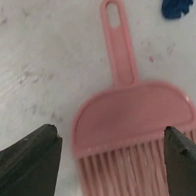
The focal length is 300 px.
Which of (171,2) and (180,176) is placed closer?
(180,176)

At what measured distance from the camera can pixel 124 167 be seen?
0.886 ft

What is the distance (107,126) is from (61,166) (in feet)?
0.173

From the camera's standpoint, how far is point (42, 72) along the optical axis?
0.262 meters

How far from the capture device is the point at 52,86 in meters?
0.263

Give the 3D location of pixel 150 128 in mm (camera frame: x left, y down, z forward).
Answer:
(-48, 28, 273)

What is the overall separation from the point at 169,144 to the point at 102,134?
0.136 metres

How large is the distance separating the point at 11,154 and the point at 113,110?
16.9cm

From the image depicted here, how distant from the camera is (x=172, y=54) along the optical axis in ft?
0.911

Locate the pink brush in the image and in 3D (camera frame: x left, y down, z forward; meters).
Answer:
(133, 114), at (-0.032, 0.015, 0.270)

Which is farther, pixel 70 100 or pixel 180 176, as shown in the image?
pixel 70 100

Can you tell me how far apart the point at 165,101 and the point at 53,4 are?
13.3 cm

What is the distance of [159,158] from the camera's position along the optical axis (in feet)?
0.878

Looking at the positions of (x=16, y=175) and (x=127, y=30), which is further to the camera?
(x=127, y=30)

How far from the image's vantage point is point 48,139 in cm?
12.8

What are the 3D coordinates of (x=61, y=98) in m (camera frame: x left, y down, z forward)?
(0.031, 0.000, 0.264)

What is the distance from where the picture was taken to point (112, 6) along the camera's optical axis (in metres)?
0.270

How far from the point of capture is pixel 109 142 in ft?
0.878
